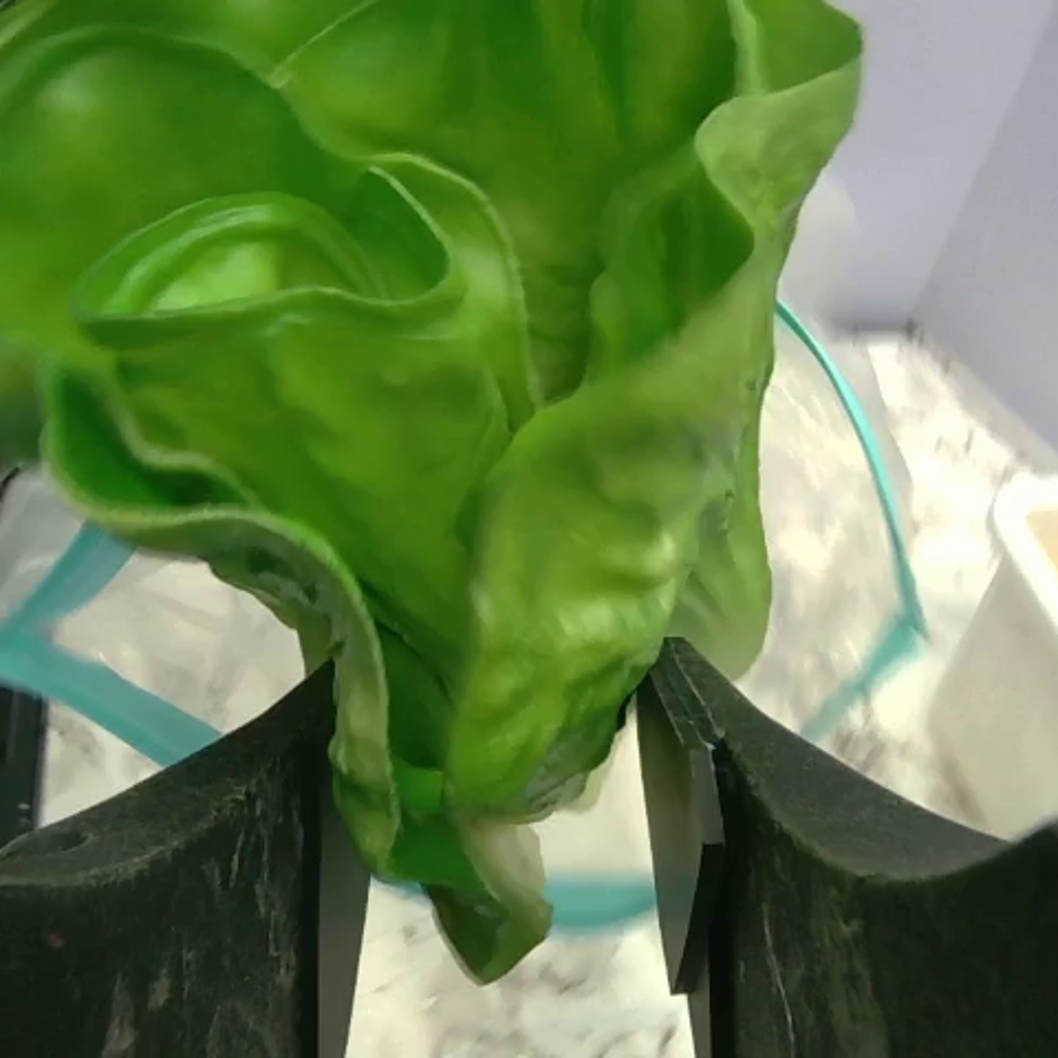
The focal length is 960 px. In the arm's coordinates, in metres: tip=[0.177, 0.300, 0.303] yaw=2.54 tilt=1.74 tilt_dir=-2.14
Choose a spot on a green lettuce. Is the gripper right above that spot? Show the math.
Green lettuce: at (355, 247)
Going straight down, the gripper lands at: (516, 653)
Offset right in the picture: about -0.028 m
Offset up in the picture: about -0.003 m
Picture right, in the arm's axes = (cos(yaw), sin(yaw)) = (cos(2.54), sin(2.54)) = (-0.824, 0.566)
Picture up, in the arm's axes = (-sin(yaw), cos(yaw)) = (-0.566, -0.824)
Move = offset right * picture right + offset up * picture up = -0.028 * (-0.824, 0.566) + (-0.003) * (-0.566, -0.824) = (0.025, -0.013) m
New position = tip + move = (0.177, 0.300) + (0.025, -0.013) = (0.202, 0.287) m
Length of the move = sqrt(0.025^2 + (-0.013)^2) = 0.028 m
Lined up (within 0.02 m)? 0.028 >= 0.02, so no
